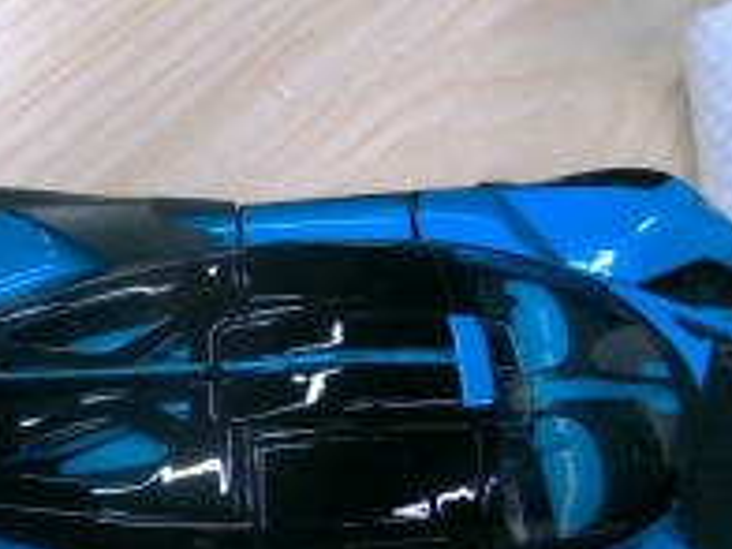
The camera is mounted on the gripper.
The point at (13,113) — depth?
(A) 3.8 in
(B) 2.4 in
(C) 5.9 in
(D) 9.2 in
C

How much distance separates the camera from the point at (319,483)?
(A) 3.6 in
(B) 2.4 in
A

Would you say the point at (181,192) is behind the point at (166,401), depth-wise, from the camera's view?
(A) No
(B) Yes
B

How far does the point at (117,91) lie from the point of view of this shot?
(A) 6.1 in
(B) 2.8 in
A

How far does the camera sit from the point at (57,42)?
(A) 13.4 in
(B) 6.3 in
B

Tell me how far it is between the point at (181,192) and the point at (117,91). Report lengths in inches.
1.1 in.

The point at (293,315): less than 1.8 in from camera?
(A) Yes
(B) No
B

